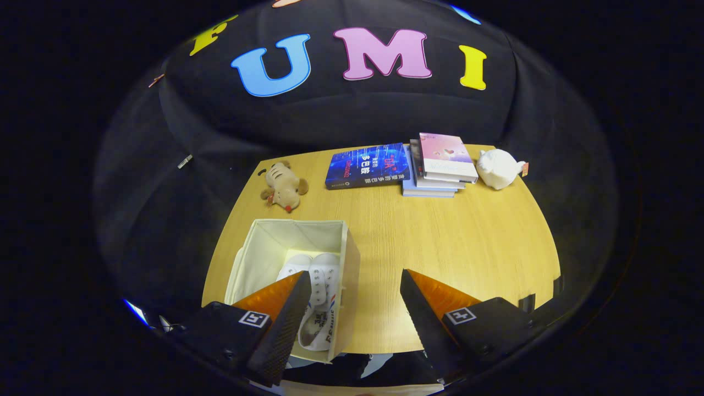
1. What is the distance between the white plush seen at (498, 168) and the blue book seen at (367, 165), measured point to point?
42.8 cm
2. Give the true size of the blue book along its longest axis.
27.2 cm
3. I'd like to know which is nearer the camera: the small brown plush toy or the wooden table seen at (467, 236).
the wooden table
